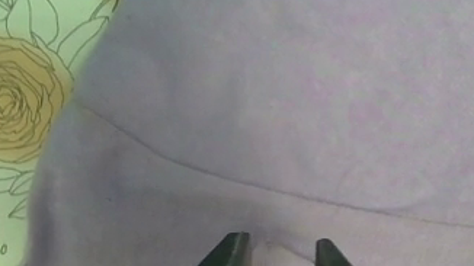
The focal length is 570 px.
Operator: Advance the TCP 3 centimeters along its approach direction: would it remain short of the lavender cloth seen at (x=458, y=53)? Return JSON.
Robot: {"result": true}
Operator: The lavender cloth is to the right of the end effector, true? Return JSON.
Robot: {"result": true}
